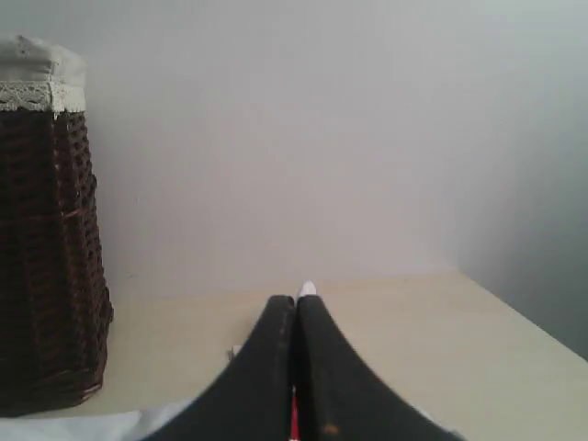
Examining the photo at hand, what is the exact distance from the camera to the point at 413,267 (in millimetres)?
778

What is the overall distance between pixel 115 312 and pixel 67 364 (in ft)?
0.66

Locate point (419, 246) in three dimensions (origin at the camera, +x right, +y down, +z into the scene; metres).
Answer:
(0.215, 0.073, 0.767)

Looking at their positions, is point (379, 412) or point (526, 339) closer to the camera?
point (379, 412)

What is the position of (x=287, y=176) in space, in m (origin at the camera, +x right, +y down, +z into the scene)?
(-0.008, -0.041, 0.695)

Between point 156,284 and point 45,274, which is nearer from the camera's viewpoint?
point 45,274

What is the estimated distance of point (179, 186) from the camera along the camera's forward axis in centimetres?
67.3

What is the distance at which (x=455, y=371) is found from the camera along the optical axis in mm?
515

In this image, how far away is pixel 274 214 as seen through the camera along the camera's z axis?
0.71 m

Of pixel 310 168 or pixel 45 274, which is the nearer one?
pixel 45 274

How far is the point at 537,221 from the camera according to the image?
78.7 cm

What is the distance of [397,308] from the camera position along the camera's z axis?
2.192ft

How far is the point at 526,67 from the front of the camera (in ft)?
2.30

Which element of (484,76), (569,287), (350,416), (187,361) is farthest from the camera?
(569,287)

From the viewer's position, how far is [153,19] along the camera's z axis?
0.60m

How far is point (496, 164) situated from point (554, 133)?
105 millimetres

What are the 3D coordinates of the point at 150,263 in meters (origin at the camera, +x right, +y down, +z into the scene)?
(-0.220, 0.093, 0.703)

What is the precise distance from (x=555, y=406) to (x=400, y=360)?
159mm

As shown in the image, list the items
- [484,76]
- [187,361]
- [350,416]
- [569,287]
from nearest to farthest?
[350,416] → [187,361] → [484,76] → [569,287]

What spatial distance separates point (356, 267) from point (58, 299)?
455mm

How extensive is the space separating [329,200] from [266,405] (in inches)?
25.66

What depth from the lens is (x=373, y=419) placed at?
66mm

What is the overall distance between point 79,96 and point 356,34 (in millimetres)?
378
